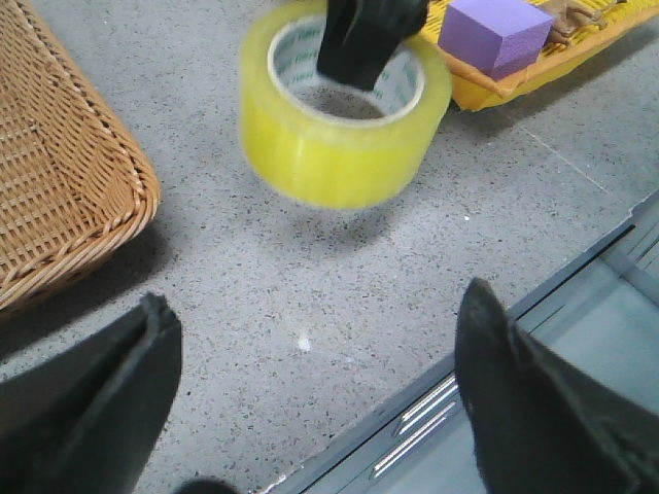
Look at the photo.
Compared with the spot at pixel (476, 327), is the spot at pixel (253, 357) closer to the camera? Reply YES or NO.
NO.
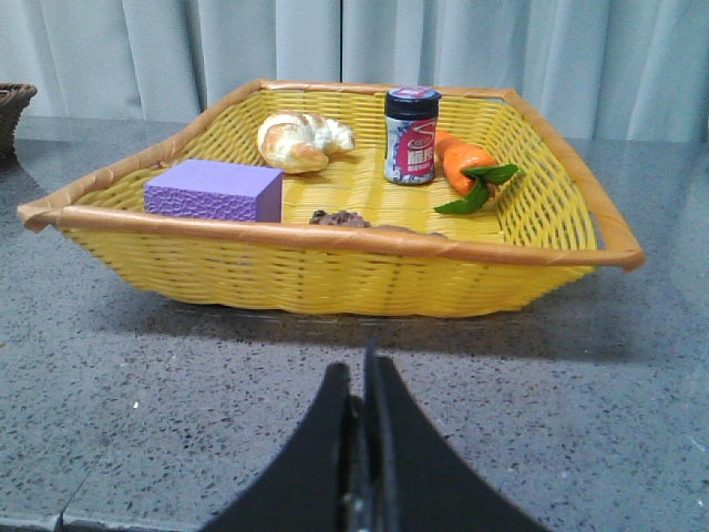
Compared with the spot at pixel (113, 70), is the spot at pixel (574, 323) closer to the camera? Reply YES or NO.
YES.
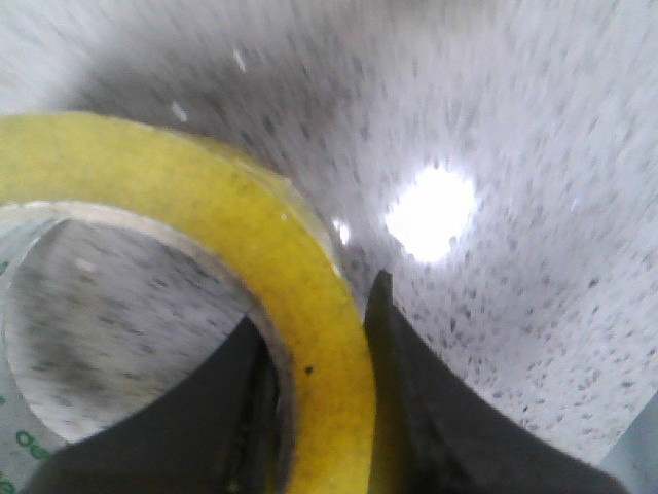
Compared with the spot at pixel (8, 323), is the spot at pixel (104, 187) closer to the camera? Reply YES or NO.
YES.
